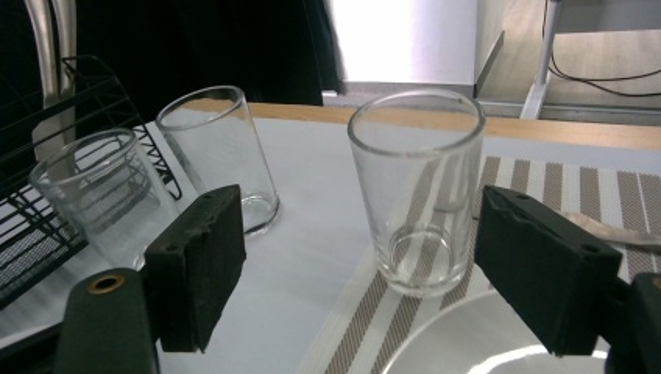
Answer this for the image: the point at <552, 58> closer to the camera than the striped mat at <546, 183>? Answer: No.
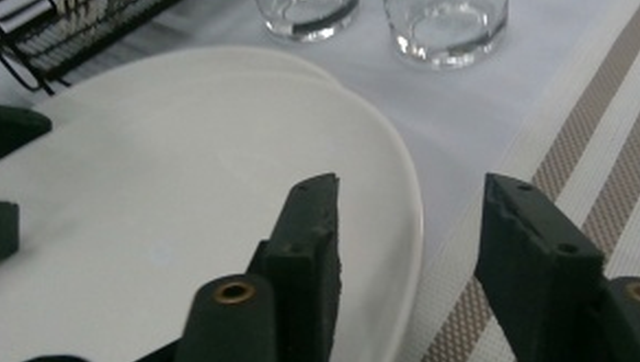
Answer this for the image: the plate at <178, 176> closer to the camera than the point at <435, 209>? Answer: No.
